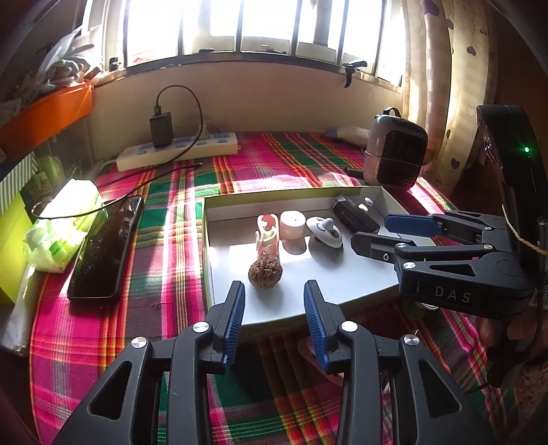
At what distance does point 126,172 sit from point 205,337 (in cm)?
40.3

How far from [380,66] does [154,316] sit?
809mm

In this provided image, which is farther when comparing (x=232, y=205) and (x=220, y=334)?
(x=232, y=205)

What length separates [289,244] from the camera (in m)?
0.22

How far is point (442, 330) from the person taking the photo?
151mm

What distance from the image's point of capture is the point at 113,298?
0.479 feet

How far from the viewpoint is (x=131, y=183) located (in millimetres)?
301

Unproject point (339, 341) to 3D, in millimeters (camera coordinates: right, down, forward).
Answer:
(26, 43, 72)

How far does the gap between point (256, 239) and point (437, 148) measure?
534 mm

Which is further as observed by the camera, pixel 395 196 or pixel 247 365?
pixel 395 196

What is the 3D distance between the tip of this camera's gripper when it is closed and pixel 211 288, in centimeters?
6.1

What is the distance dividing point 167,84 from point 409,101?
638 millimetres

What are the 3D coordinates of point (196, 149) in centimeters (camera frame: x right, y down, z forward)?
(-14.6, -15.9, 36.0)

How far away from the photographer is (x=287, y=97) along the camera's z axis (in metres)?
0.47

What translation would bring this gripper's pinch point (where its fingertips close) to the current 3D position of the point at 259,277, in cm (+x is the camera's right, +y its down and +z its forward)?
(-1.2, 0.1, 3.9)

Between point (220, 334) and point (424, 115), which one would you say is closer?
point (220, 334)

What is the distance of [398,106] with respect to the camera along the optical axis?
1.782 ft

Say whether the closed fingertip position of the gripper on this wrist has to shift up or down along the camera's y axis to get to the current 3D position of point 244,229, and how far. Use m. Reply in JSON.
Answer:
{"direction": "up", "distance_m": 0.038}

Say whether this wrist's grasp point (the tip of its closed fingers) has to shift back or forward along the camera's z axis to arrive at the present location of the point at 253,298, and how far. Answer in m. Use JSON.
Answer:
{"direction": "forward", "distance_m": 0.043}

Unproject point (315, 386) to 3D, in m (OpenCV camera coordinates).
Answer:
(0.030, 0.113, 0.123)

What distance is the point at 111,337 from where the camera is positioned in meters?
0.13

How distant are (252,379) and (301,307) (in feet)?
0.24

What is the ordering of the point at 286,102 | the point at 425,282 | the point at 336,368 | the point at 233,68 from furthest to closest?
the point at 286,102 → the point at 233,68 → the point at 425,282 → the point at 336,368

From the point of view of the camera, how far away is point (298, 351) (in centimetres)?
13.9

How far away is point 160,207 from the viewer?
0.25m

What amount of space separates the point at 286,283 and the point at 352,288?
0.06 m

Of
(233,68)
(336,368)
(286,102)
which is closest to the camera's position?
(336,368)
